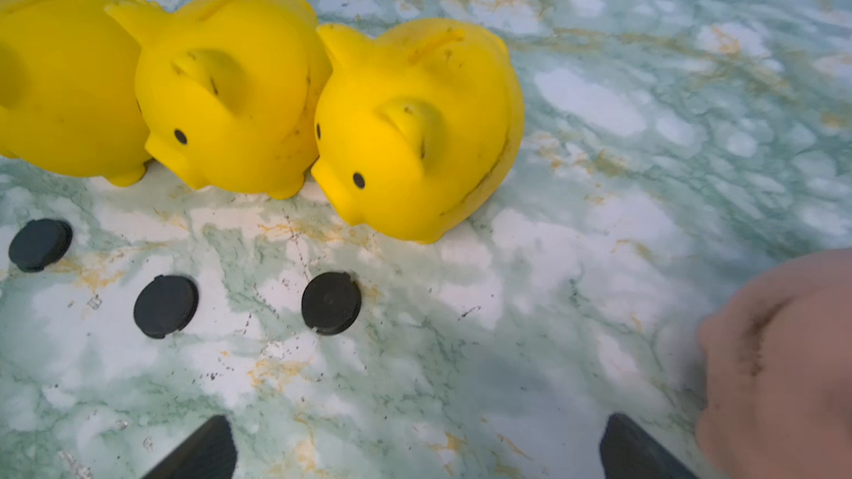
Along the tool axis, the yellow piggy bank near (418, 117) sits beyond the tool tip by 92 mm.
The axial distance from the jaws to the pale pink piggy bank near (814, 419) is 22 mm.
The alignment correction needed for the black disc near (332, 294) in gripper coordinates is 46 mm to the left and 50 mm down.
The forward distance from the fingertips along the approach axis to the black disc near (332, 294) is 121 mm.
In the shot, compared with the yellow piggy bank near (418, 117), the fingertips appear lower.
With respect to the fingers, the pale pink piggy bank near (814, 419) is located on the right.
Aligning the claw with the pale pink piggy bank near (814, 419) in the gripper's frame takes 132 mm to the right and 22 mm down.
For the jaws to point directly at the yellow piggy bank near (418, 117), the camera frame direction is up.
